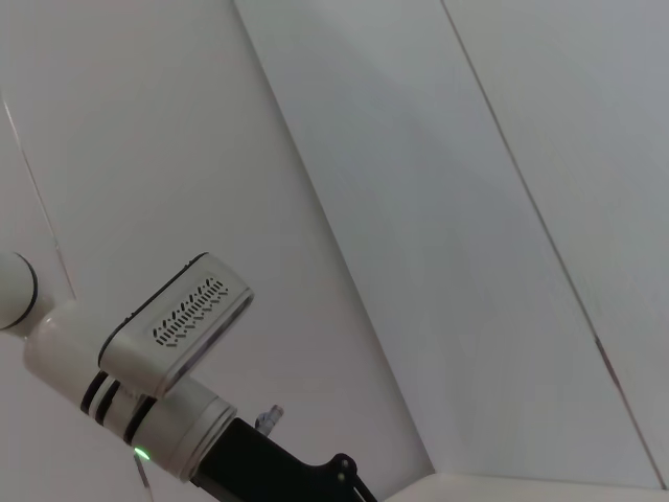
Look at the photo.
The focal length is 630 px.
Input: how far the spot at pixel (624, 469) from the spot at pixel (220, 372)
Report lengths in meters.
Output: roughly 0.517 m
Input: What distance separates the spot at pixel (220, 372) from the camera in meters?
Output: roughly 0.886 m
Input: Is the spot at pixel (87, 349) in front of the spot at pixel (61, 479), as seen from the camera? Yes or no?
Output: yes
